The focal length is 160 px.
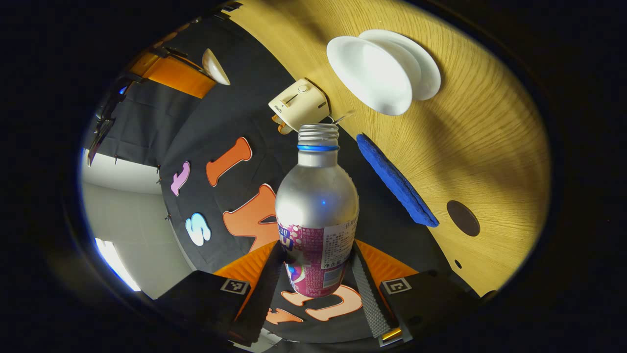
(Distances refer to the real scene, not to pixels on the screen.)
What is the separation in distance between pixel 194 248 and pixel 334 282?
3.333 ft

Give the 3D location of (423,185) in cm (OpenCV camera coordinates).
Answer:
(24.5, 1.1, 28.7)

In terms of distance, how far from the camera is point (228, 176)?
66.6cm

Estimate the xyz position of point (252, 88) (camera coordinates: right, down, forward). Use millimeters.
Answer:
(-257, -436, 516)

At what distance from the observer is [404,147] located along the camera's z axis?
0.852ft

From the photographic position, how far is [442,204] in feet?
0.806

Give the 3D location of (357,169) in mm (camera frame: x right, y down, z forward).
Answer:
(158, -44, 552)

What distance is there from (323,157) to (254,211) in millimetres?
575

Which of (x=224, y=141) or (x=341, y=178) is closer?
(x=341, y=178)

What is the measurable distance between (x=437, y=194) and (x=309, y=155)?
0.995 ft

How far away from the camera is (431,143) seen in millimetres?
171

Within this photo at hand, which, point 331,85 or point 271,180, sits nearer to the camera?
point 331,85

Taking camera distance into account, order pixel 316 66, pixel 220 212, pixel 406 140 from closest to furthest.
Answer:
pixel 406 140
pixel 316 66
pixel 220 212

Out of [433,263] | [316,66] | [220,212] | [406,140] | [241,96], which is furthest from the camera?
[220,212]

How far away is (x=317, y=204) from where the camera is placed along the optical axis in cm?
8.3

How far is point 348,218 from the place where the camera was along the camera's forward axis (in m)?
0.087

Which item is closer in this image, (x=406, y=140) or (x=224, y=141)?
(x=406, y=140)

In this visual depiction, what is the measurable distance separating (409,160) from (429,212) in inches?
7.45

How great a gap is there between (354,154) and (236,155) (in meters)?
0.507

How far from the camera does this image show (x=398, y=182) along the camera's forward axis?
0.374 meters

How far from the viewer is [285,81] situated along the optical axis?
0.518m

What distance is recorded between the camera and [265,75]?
0.494 m

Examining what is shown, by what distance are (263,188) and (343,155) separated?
344 mm
